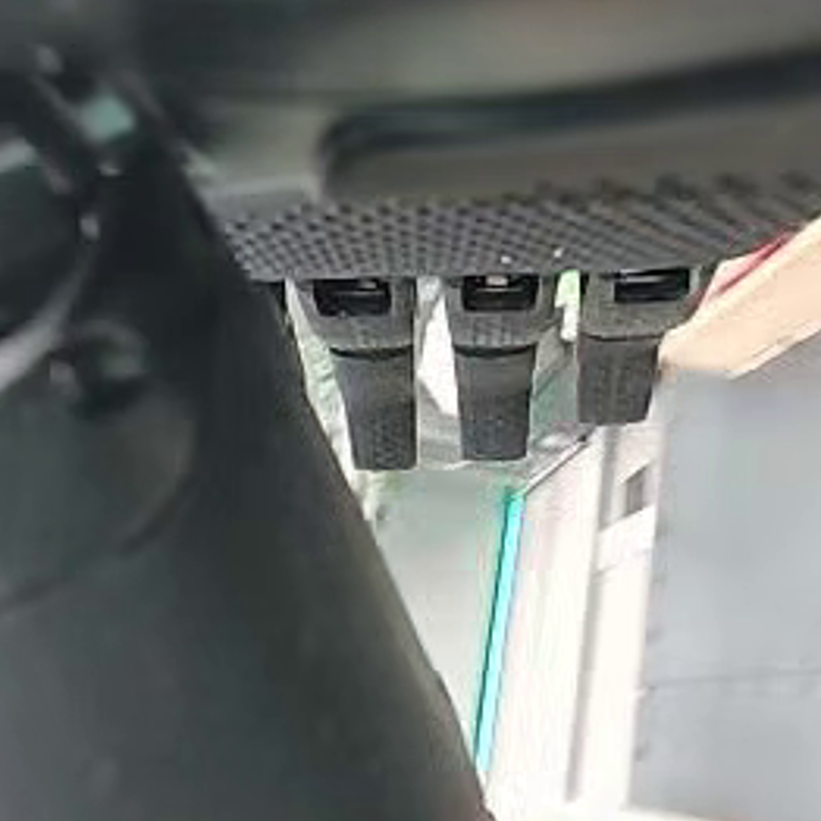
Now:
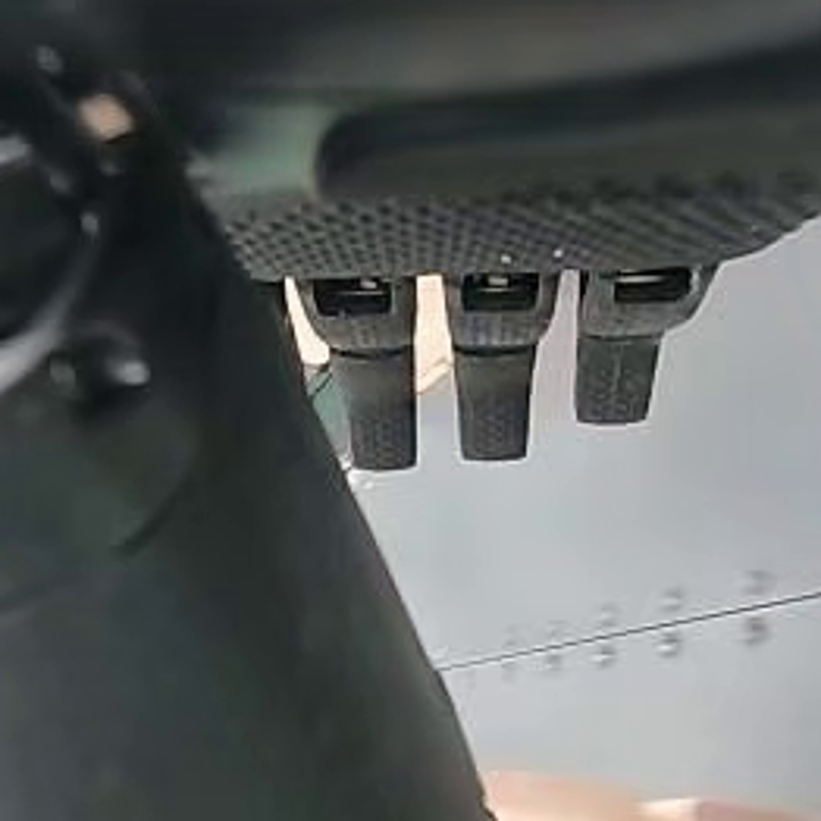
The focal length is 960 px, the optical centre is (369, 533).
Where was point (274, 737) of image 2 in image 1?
on the gripper
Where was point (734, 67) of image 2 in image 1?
on the gripper
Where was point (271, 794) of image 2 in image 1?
on the gripper
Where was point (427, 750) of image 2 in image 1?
on the gripper
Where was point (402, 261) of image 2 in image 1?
on the gripper
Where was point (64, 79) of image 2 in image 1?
on the gripper
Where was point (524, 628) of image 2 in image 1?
out of view
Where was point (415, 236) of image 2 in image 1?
on the gripper
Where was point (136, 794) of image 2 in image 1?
on the gripper
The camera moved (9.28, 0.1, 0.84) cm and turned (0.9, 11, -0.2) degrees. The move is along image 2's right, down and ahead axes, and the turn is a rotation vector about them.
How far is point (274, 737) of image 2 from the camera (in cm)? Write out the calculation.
In image 1: it moves with the camera, so can't triangulate
Depth: about 6.2 cm
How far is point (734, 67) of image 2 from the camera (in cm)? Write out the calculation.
In image 1: it moves with the camera, so can't triangulate
Depth: about 5.0 cm
